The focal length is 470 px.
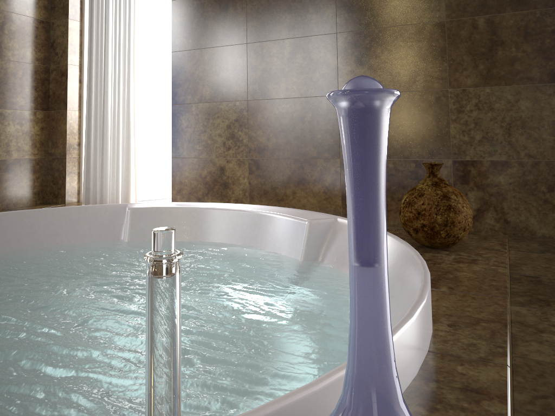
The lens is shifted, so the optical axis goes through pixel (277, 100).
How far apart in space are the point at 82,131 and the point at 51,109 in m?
0.30

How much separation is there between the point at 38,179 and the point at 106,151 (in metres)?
0.70

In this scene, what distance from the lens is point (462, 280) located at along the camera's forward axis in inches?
46.3

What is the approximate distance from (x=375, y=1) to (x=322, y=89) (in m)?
0.57

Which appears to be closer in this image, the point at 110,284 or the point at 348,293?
the point at 348,293

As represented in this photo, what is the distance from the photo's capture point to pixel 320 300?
1.18 m

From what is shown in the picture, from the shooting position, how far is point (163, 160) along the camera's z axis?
401 centimetres

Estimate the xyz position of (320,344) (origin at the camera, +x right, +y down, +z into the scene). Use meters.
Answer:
(0.09, 0.48, 0.92)

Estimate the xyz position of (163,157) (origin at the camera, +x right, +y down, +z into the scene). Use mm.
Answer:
(-978, 489, 4014)

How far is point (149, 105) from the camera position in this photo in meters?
3.98

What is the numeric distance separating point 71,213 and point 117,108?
1434 millimetres

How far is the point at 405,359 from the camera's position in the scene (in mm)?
685

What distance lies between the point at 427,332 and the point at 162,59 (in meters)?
3.58

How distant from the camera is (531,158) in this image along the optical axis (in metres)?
2.21

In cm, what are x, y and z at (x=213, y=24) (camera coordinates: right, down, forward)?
(-42, -49, 305)

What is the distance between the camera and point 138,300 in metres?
1.19

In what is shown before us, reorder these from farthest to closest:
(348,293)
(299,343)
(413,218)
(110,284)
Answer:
1. (413,218)
2. (110,284)
3. (348,293)
4. (299,343)

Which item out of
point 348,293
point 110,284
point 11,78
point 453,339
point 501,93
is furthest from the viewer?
point 11,78

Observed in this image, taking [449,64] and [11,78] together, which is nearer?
[449,64]

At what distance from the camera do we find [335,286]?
50.7 inches

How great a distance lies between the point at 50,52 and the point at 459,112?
3063 millimetres

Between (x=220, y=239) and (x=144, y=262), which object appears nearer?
(x=144, y=262)

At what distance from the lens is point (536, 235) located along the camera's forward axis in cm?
218
